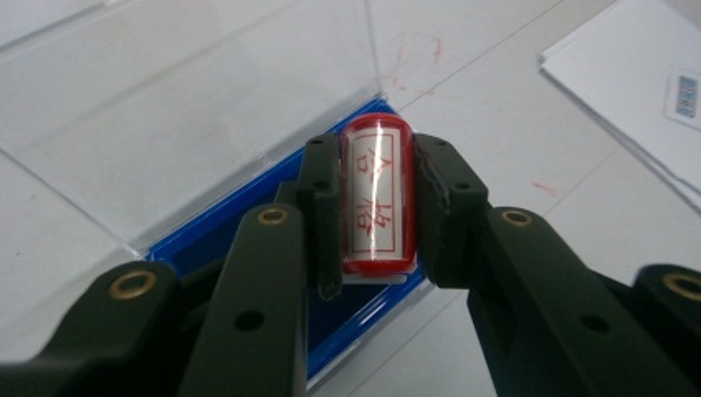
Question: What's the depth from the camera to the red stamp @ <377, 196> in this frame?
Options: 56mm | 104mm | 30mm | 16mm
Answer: 104mm

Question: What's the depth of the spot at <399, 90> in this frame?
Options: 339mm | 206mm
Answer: 206mm

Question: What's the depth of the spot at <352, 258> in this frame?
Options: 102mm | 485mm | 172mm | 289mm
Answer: 102mm

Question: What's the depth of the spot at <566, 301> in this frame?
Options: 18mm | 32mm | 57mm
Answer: 57mm

